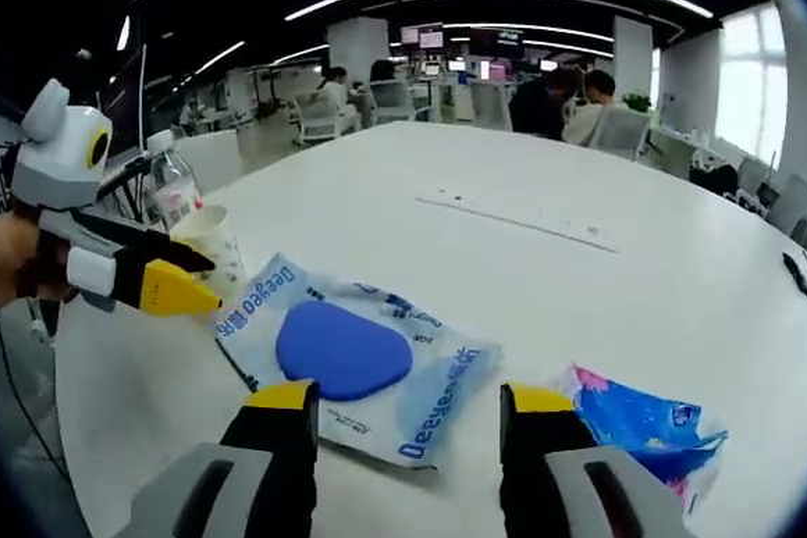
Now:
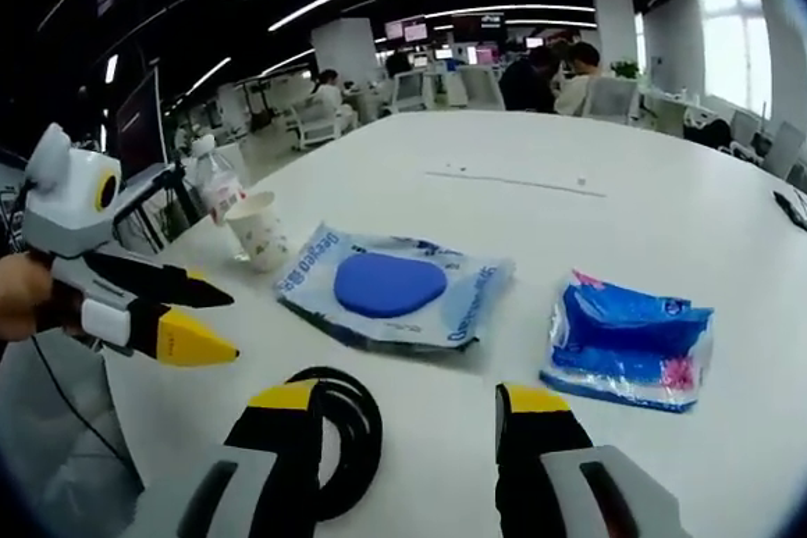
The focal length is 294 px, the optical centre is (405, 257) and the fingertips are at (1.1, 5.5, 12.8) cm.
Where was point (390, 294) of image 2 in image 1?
[340, 366]
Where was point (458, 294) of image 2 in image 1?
[424, 384]
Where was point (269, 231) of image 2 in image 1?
[216, 256]
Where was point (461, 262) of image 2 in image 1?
[435, 335]
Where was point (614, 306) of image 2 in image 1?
[616, 416]
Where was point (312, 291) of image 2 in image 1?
[252, 342]
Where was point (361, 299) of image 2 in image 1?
[304, 367]
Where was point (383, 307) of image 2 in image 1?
[328, 385]
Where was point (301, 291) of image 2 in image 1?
[240, 339]
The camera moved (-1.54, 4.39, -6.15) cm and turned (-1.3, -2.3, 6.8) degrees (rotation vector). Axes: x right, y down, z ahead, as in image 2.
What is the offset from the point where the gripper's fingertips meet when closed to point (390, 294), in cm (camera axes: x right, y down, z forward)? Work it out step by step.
Match in image 1: (340, 366)
Lens distortion: too large to triangulate
Depth ~ 24.9 cm
Right of the camera = (x - centre x) * depth / focal length = (390 - 405) * 24.9 / 294 = -1.3 cm
Down from the camera = (y - centre y) * depth / focal length = (294 - 257) * 24.9 / 294 = 3.1 cm
Offset = (right, down, depth) - fingertips = (-1.3, 3.1, 24.9) - (1.1, 5.5, 12.8) = (-2.4, -2.4, 12.1) cm
Is that point where the fingertips would close? no
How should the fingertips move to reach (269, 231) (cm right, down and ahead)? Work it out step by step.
Match in image 1: (216, 256)
Lens distortion: too large to triangulate
Depth ~ 29.9 cm
Right of the camera ~ -15.0 cm
Down from the camera ~ -2.8 cm
Offset = (right, down, depth) - fingertips = (-15.0, -2.8, 29.9) - (1.1, 5.5, 12.8) = (-16.1, -8.3, 17.1) cm
Is that point where the fingertips would close? no
